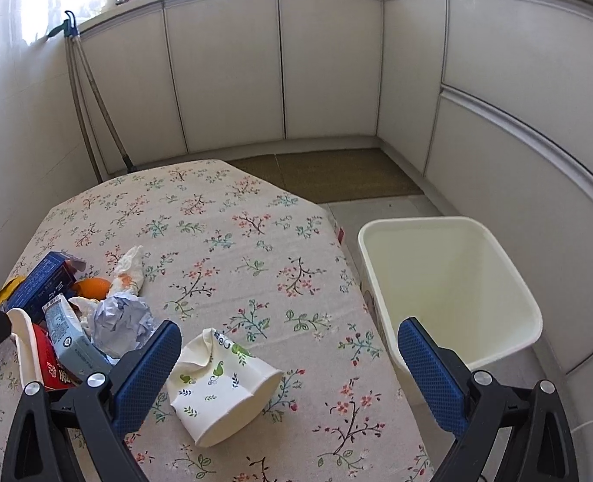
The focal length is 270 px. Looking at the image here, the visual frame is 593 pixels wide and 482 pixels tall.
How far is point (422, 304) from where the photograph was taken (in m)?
0.456

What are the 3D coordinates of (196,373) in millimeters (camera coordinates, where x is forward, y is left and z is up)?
(189, 82, -108)

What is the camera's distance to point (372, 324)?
0.816 ft

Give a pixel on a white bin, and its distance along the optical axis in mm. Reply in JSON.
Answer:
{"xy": [508, 278], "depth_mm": 286}

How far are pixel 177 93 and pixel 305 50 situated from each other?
1.630 feet

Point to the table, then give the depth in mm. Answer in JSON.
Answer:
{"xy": [226, 239], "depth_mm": 340}

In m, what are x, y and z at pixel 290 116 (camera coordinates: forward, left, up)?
(0.980, 0.022, 0.491)

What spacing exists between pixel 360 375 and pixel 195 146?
3.374 feet

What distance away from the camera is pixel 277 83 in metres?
0.877

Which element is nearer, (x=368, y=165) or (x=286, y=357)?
(x=286, y=357)

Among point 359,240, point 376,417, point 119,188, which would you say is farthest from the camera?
point 119,188

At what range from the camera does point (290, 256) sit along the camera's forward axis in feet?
1.033

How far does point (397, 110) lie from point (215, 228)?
858mm

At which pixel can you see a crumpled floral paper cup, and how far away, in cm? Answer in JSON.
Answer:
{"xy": [221, 391], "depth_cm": 16.7}

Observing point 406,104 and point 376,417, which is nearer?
point 376,417

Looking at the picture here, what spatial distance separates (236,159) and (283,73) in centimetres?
41.4

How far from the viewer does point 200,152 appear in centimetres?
101.6

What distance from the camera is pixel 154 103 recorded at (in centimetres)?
81.4

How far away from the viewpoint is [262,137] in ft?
3.346

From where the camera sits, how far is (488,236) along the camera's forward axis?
13.03 inches
